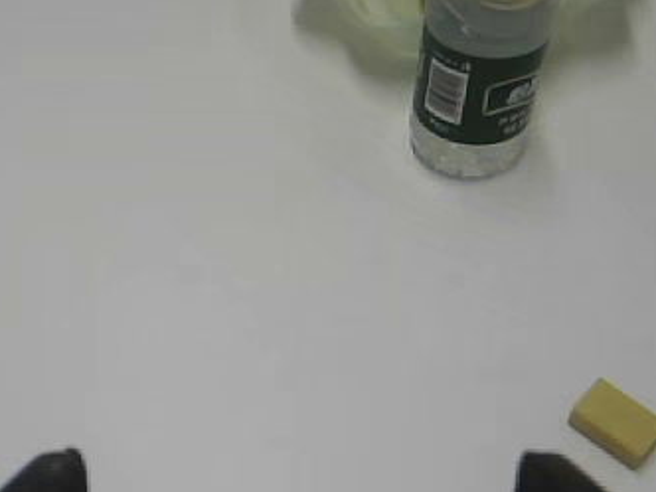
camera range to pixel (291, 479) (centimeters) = 37.6
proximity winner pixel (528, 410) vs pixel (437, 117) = pixel (528, 410)
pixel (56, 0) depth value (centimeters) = 59.3
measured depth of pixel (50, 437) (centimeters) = 38.5
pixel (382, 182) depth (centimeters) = 49.0
